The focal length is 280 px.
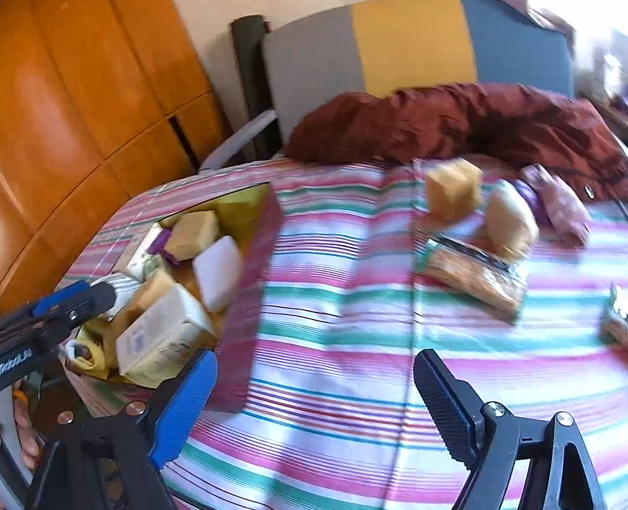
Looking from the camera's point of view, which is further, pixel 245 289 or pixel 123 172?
pixel 123 172

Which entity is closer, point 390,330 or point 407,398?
point 407,398

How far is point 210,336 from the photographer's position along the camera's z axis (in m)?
0.23

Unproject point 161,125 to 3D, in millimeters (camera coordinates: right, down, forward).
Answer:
(-684, -598, 1010)

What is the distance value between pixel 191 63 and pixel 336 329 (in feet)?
4.96

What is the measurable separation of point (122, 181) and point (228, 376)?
1065 millimetres

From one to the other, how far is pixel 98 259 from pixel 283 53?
3.027 ft

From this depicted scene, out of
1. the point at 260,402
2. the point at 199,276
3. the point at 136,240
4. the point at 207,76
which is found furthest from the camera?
the point at 207,76

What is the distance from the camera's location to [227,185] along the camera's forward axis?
0.52m

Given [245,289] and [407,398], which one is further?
[245,289]

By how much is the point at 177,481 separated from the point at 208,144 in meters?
1.42

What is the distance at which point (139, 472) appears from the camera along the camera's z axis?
41 mm

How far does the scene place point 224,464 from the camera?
161mm

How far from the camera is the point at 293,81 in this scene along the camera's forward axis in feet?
2.90

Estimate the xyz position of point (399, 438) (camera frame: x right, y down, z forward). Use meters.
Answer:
(0.057, 0.121, 0.148)

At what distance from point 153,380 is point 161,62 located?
1.38 metres

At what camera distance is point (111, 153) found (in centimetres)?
81.4

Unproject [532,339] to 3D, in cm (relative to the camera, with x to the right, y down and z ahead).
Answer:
(17.8, 6.5, 16.4)

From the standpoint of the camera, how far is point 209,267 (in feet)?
0.97

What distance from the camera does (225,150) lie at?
79.6 centimetres

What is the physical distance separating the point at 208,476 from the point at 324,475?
97 millimetres

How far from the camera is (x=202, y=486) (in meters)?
0.15

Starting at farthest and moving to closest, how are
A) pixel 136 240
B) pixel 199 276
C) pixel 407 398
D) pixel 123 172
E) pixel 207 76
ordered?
pixel 207 76 → pixel 123 172 → pixel 136 240 → pixel 199 276 → pixel 407 398
